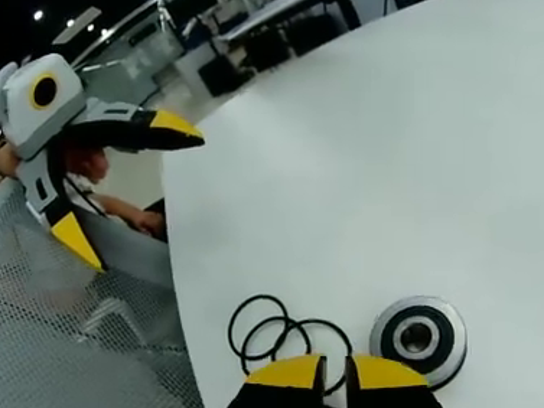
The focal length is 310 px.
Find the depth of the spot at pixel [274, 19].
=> ~55.4 cm.
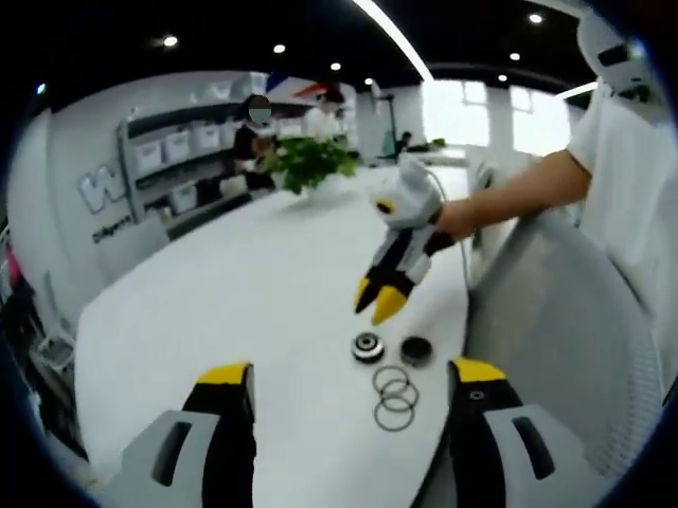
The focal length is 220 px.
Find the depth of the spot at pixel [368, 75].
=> ~379.7 cm.
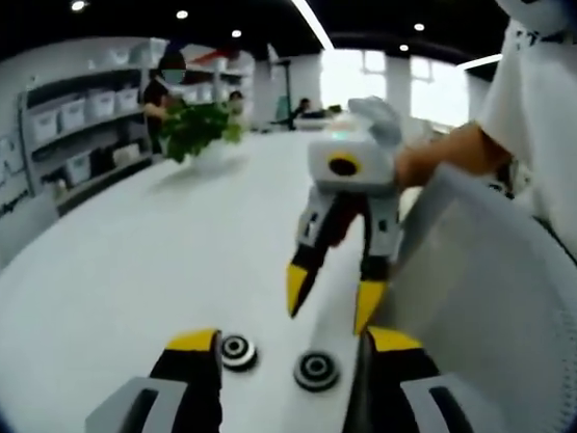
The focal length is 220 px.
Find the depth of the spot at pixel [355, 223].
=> ~43.2 cm.
